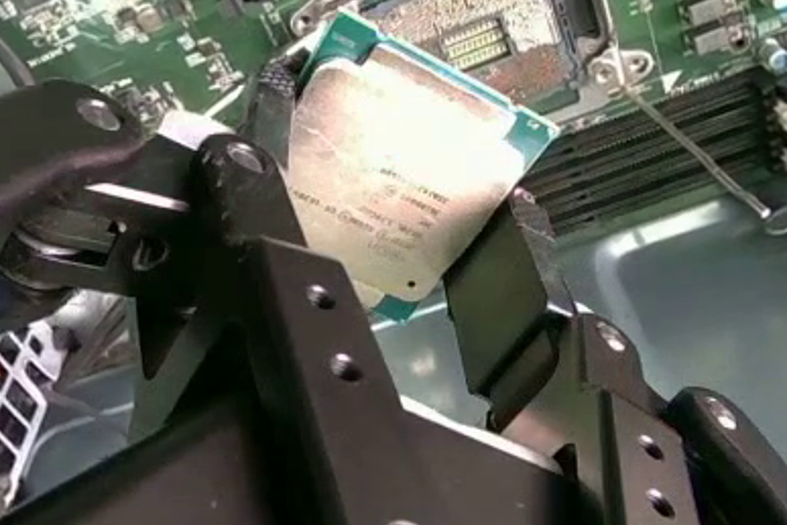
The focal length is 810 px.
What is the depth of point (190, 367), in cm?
9.8
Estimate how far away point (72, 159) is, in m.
0.098
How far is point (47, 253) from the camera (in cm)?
10.5
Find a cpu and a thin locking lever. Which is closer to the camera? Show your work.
Cpu: at (407, 163), depth ≈ 14.6 cm
Thin locking lever: at (720, 176), depth ≈ 27.8 cm
Comparison: 14.6 < 27.8
Answer: cpu
